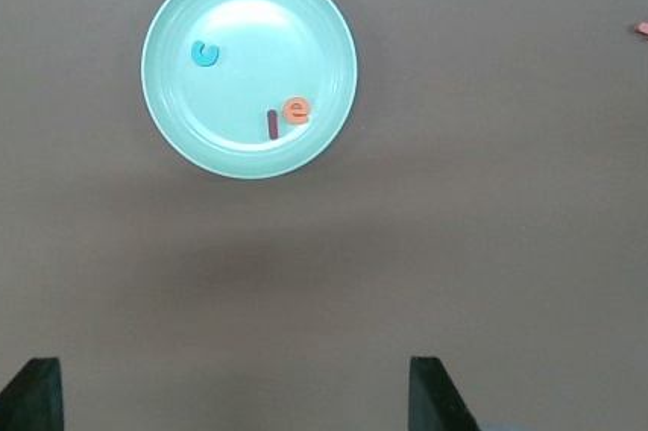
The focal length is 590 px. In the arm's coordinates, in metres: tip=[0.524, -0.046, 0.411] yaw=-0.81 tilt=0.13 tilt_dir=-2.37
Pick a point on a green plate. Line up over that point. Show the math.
Green plate: pixel (242, 11)
Where the gripper would land: (262, 120)
Offset right in the picture ≈ -0.017 m
Offset up in the picture ≈ 0.103 m
Picture right, in the arm's axes = (cos(yaw), sin(yaw)) = (cos(-0.81), sin(-0.81)) = (0.689, -0.724)
Picture up, in the arm's axes = (-sin(yaw), cos(yaw)) = (0.724, 0.689)
Move = offset right × picture right + offset up × picture up = -0.017 × (0.689, -0.724) + 0.103 × (0.724, 0.689) = (0.063, 0.083) m
New position = tip + move = (0.524, -0.046) + (0.063, 0.083) = (0.587, 0.037) m
Length of the move = √(0.063² + 0.083²) = 0.104 m
Lined up already (within 0.02 m)? 0.104 ≥ 0.02, so no
